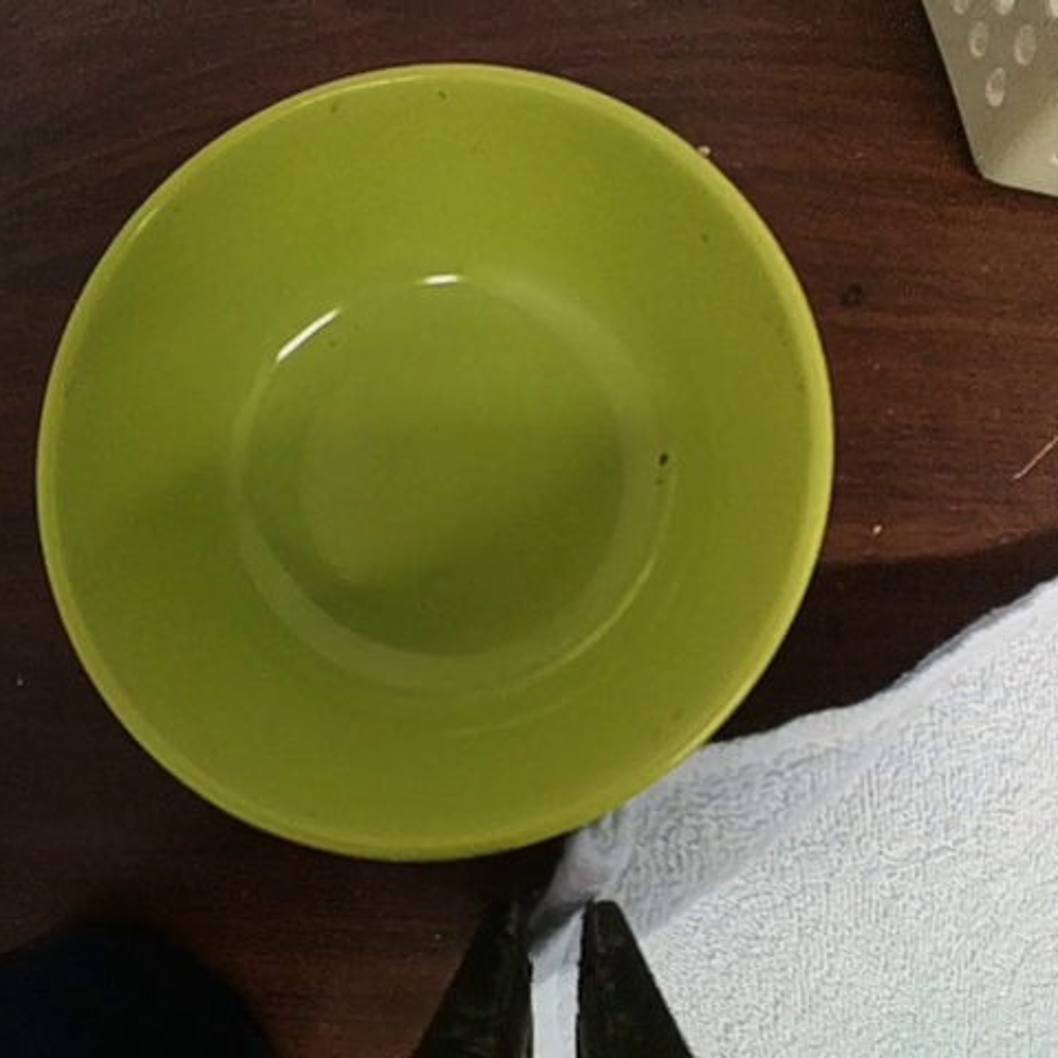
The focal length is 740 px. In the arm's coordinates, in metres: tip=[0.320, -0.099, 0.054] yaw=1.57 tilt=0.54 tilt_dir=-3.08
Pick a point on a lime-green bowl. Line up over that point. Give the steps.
Lime-green bowl: pixel (435, 457)
Where the gripper would land: (559, 852)
Gap right in the picture ~ -0.023 m
Gap up in the picture ~ 0.075 m
Picture right, in the arm's axes = (cos(yaw), sin(yaw)) = (cos(1.57), sin(1.57)) = (0.001, 1.000)
Picture up, in the arm's axes = (-sin(yaw), cos(yaw)) = (-1.000, 0.001)
Move = gap right * picture right + gap up * picture up = -0.023 * (0.001, 1.000) + 0.075 * (-1.000, 0.001) = (-0.075, -0.023) m
Target = tip + move = (0.320, -0.099) + (-0.075, -0.023) = (0.245, -0.122) m
Distance to move = sqrt((-0.075)**2 + (-0.023)**2) = 0.078 m
Lined up before the move (within 0.02 m)? 0.078 >= 0.02, so no
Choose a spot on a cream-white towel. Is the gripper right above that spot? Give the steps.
Cream-white towel: pixel (975, 860)
Where the gripper would land: (559, 852)
Gap right in the picture ~ 0.090 m
Gap up in the picture ~ -0.008 m
Picture right, in the arm's axes = (cos(yaw), sin(yaw)) = (cos(1.57), sin(1.57)) = (0.001, 1.000)
Picture up, in the arm's axes = (-sin(yaw), cos(yaw)) = (-1.000, 0.001)
Move = gap right * picture right + gap up * picture up = 0.090 * (0.001, 1.000) + (-0.008) * (-1.000, 0.001) = (0.008, 0.090) m
Target = tip + move = (0.320, -0.099) + (0.008, 0.090) = (0.328, -0.009) m
Distance to move = sqrt(0.008**2 + 0.090**2) = 0.090 m
Lined up (within 0.02 m)? 0.090 >= 0.02, so no
